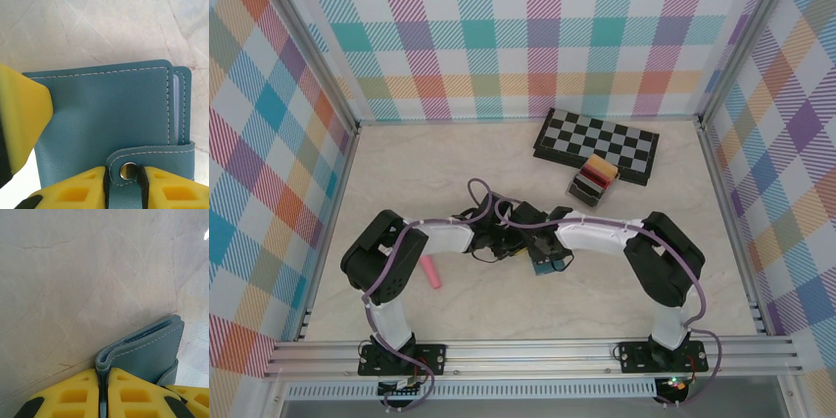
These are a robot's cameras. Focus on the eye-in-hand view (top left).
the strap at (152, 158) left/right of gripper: right
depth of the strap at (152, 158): 8.9 centimetres
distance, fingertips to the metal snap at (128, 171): 0.5 centimetres
